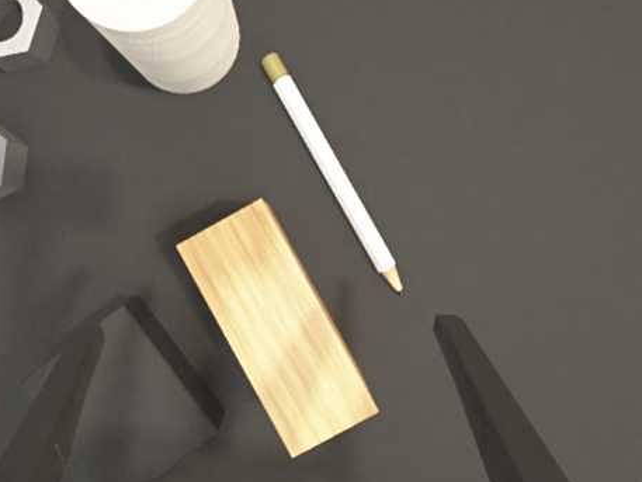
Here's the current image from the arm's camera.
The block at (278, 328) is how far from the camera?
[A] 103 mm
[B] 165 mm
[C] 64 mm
B
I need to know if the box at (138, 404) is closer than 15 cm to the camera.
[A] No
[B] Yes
A
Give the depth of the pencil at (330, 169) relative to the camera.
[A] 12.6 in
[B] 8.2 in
B
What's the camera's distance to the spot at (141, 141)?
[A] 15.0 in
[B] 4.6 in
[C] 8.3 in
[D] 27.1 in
C
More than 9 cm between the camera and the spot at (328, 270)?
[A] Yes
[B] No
A
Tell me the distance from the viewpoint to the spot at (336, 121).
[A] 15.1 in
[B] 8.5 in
B
